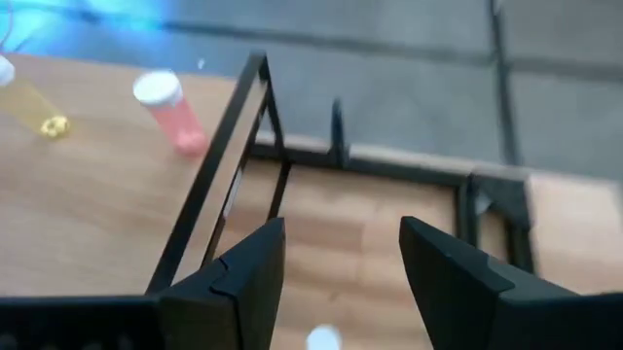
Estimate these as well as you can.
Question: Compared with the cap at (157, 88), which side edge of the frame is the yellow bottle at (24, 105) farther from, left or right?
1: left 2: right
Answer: 2

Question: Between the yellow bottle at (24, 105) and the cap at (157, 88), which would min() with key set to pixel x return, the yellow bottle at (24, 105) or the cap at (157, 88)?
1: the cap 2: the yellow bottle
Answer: 2

